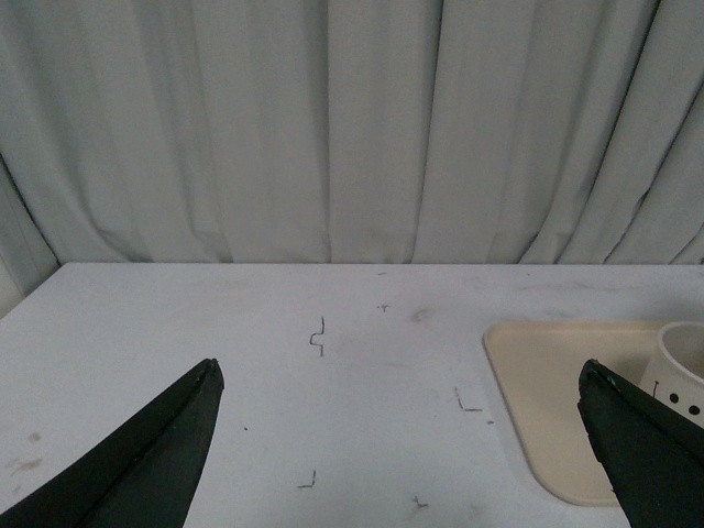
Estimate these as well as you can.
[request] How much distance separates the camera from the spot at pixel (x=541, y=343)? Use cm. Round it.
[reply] About 50 centimeters.
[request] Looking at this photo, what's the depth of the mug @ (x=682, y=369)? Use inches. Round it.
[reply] About 14 inches.
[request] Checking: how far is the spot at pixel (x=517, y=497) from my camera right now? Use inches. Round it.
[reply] About 13 inches.
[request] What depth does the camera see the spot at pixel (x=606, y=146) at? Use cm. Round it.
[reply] About 54 centimeters.
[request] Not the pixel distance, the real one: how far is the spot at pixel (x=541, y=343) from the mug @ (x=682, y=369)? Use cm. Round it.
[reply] About 16 centimeters.
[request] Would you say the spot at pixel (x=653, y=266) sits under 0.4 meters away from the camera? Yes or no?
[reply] No.
